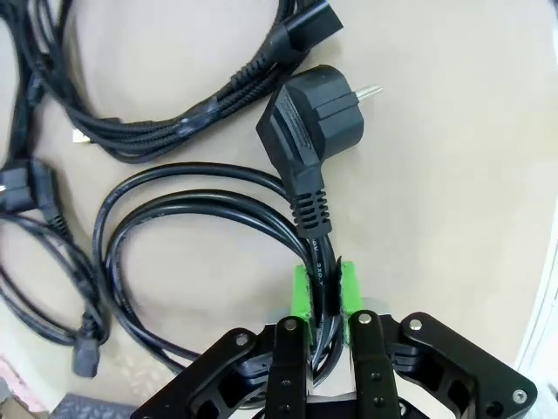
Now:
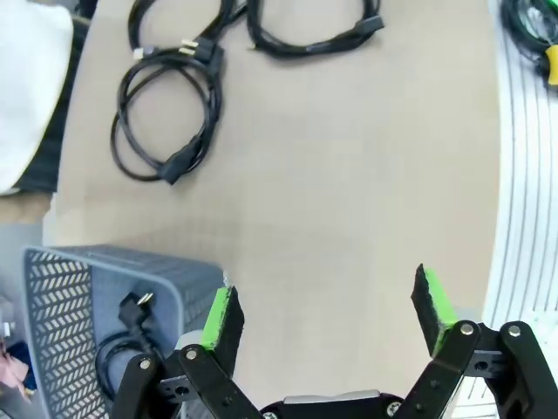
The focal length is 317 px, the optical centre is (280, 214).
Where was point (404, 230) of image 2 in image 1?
hidden
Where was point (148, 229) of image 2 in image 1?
[101, 388]
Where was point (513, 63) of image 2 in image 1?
out of view
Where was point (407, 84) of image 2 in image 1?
[404, 138]
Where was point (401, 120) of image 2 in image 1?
[398, 216]
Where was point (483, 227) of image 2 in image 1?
[515, 316]
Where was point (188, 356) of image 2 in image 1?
on the gripper
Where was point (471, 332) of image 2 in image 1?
on the gripper
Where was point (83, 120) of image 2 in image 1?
out of view
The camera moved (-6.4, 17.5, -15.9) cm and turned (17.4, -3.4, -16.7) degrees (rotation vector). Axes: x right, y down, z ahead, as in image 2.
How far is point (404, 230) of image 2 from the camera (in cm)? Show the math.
In image 1: hidden, so can't triangulate
Depth by eye: about 32.0 cm
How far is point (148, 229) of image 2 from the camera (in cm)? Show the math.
In image 1: (101, 388)
Lens distortion: too large to triangulate
Depth by eye: about 37.1 cm
